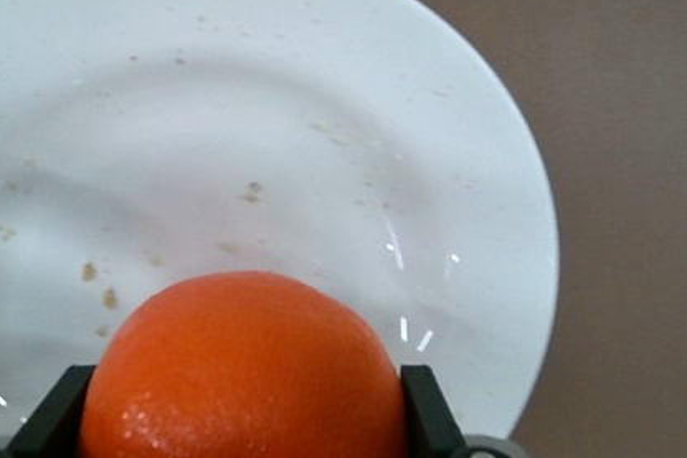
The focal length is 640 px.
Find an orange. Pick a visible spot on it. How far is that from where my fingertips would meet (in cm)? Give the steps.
Where the fingertips would meet: at (249, 390), depth ≈ 16.4 cm
Orange: at (245, 409), depth ≈ 11.8 cm
Forward = object depth − fingertip depth = 11.8 − 16.4 = -4.6 cm
Right of the fingertips ≈ 0.2 cm
Down from the fingertips ≈ -1.4 cm
Distance = √(forward² + right² + down²) = √((-4.6)² + 0.2² + (-1.4)²) = 4.8 cm
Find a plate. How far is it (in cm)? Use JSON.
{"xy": [136, 114], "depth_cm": 18.5}
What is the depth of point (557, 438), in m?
0.268
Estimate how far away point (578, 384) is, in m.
0.263
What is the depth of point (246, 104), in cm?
19.2
